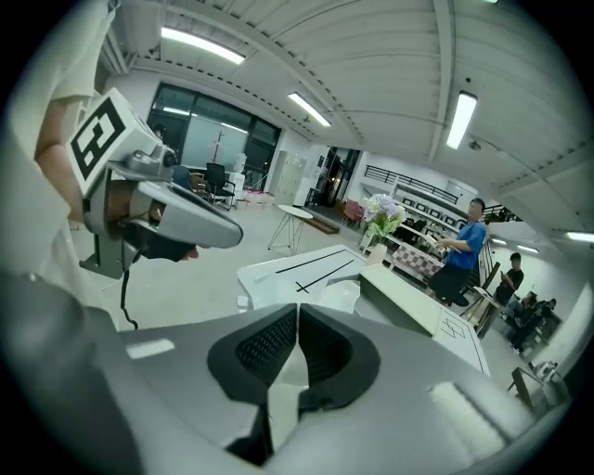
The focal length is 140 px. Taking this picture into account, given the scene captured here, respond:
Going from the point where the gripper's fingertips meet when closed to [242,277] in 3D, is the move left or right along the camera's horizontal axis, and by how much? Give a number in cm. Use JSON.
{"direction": "left", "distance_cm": 12.2}

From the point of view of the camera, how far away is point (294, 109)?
278.1cm

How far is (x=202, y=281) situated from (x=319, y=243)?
7.224ft

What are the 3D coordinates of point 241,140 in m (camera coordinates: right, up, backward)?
(-1.571, 2.575, -3.226)

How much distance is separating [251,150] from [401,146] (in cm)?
397.6

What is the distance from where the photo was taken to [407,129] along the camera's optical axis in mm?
1897

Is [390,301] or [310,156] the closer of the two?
[390,301]

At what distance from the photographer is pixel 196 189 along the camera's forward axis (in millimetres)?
2262

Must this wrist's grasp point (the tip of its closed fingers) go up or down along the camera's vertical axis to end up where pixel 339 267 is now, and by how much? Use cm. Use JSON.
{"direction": "down", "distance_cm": 6.8}

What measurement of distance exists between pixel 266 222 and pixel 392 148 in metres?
3.66

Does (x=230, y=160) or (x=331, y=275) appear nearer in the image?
(x=331, y=275)

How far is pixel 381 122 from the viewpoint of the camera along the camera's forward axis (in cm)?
213.2

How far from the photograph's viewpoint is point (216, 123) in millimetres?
2569

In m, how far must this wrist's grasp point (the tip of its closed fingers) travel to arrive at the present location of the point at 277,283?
0.23

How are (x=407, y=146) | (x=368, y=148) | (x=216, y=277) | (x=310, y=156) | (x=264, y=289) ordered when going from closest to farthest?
(x=264, y=289) → (x=216, y=277) → (x=407, y=146) → (x=368, y=148) → (x=310, y=156)

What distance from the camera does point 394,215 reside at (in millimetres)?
414

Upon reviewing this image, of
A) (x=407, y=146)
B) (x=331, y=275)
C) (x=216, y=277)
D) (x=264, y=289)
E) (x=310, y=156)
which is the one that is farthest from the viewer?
(x=310, y=156)

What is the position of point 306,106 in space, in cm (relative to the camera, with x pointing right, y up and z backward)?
(13.3, 237.7, -203.6)

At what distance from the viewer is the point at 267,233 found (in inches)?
97.86

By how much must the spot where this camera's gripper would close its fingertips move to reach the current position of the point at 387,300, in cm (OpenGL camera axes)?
(23.8, -11.8, -20.6)

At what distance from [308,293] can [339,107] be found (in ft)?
10.94

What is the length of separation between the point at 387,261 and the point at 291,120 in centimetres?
467.4

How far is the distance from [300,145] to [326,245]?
346.3 cm

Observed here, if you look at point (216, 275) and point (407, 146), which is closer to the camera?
point (216, 275)

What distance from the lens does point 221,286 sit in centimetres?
116.3

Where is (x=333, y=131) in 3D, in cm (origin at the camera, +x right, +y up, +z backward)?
(96.3, 293.4, -336.4)

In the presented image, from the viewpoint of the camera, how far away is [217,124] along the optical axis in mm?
2603
